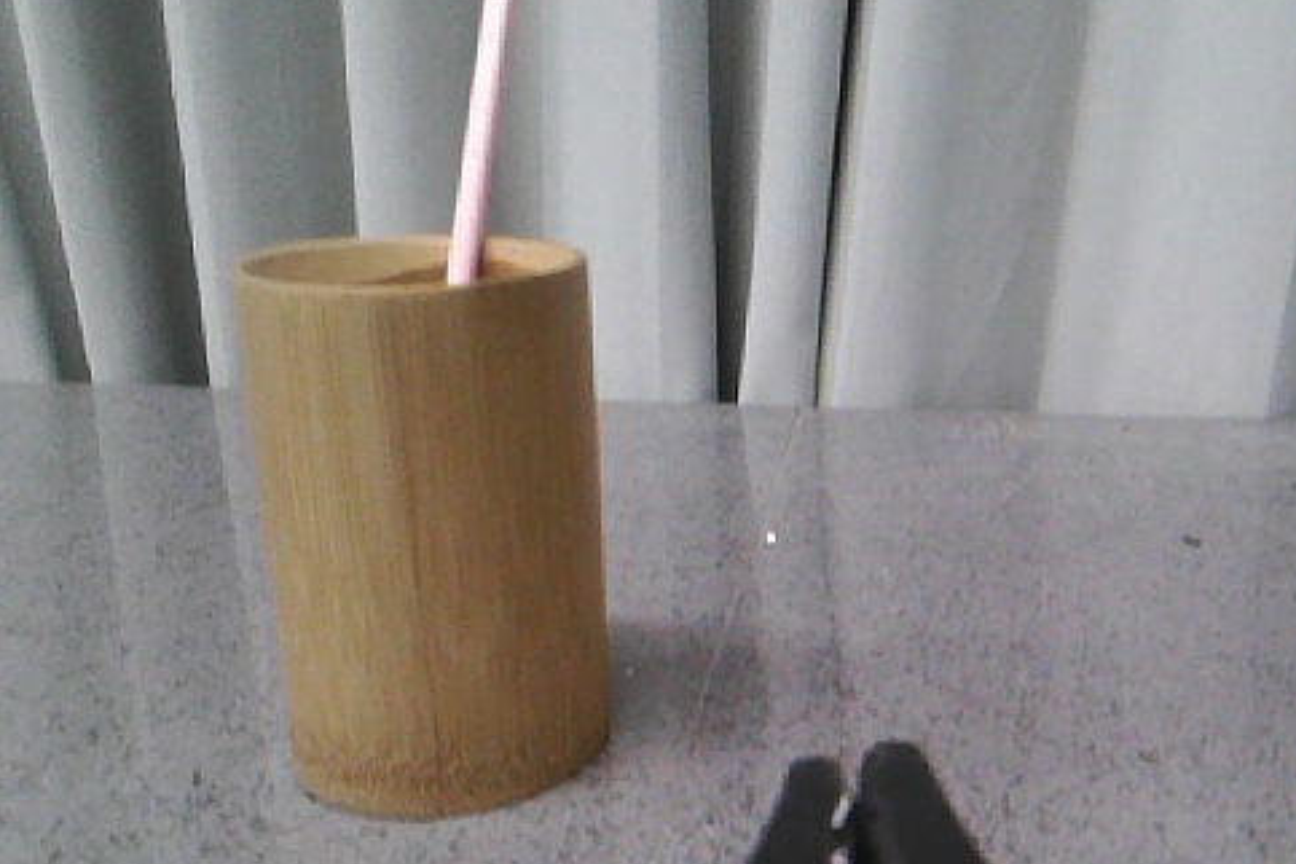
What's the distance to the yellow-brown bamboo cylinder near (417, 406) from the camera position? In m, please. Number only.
0.281
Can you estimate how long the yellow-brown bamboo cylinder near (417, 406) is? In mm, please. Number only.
147
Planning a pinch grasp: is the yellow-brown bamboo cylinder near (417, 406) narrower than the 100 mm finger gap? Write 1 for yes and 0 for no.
1
